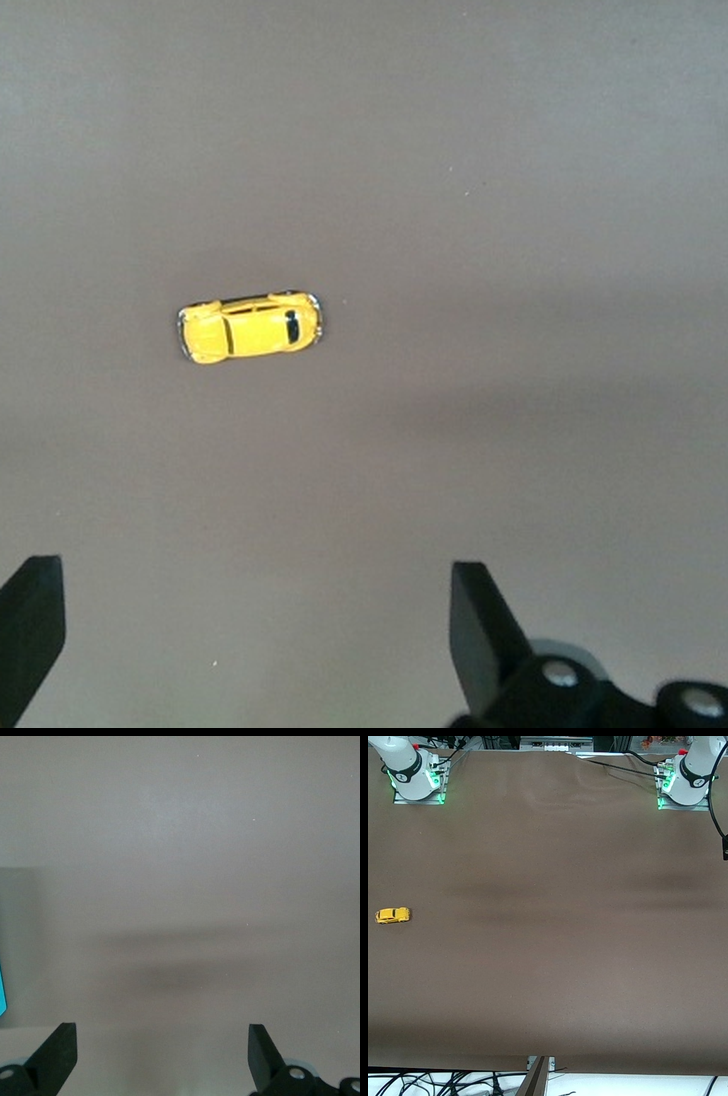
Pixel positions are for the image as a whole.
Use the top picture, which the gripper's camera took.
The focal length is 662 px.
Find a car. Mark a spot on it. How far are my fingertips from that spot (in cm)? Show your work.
Where the fingertips would meet: pixel (262, 575), depth ≈ 16.4 cm
Car: pixel (248, 331), depth ≈ 50.2 cm
Ahead = object depth − fingertip depth = 50.2 − 16.4 = 33.8 cm
Right of the fingertips ≈ -3.3 cm
Down from the fingertips ≈ -6.2 cm
Straight-line distance = √(ahead² + right² + down²) = √(33.8² + (-3.3)² + (-6.2)²) = 34.5 cm
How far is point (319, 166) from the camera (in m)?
0.509
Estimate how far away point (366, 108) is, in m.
0.500
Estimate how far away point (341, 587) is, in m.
0.599
